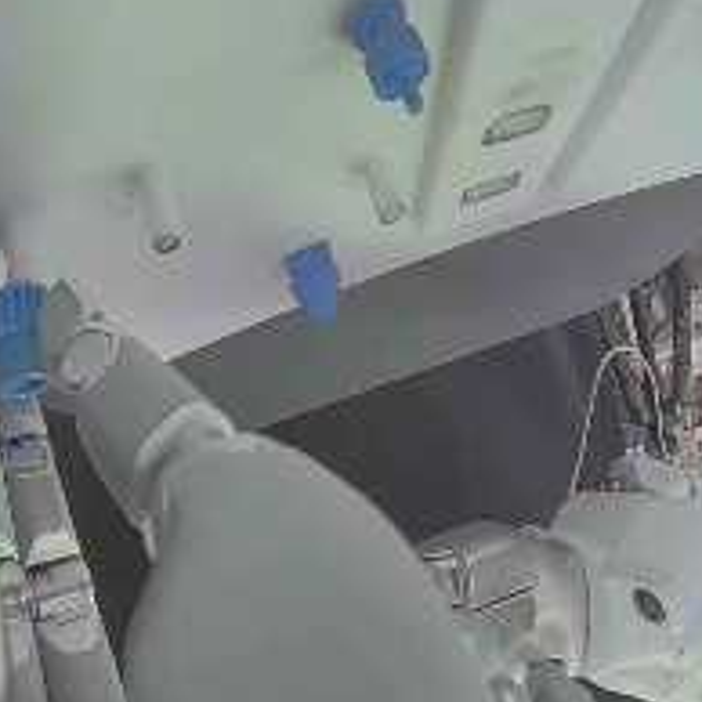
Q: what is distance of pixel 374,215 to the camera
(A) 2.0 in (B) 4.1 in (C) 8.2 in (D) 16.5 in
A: C
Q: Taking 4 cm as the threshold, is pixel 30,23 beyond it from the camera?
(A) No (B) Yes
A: B
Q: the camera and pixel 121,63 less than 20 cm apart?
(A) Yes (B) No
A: A
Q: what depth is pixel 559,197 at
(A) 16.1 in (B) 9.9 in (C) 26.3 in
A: B
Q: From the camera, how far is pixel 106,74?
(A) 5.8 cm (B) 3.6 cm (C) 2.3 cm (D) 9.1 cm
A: D
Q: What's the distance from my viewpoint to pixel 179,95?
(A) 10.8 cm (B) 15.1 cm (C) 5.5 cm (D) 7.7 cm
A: A
